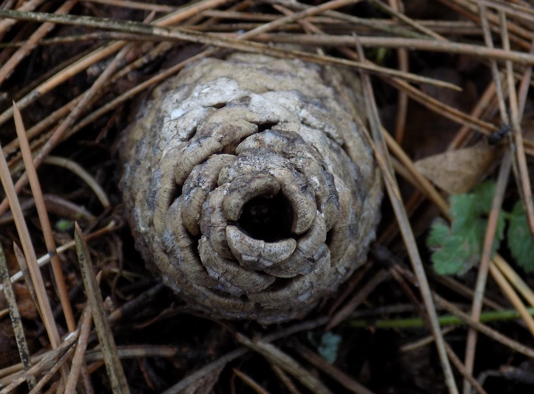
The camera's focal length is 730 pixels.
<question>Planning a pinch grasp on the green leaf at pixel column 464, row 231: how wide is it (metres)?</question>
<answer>0.014 m</answer>
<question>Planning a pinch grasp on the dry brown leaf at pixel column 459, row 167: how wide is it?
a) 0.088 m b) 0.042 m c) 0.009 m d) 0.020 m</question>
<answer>c</answer>
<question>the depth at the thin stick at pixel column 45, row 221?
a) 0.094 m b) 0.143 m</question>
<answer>b</answer>
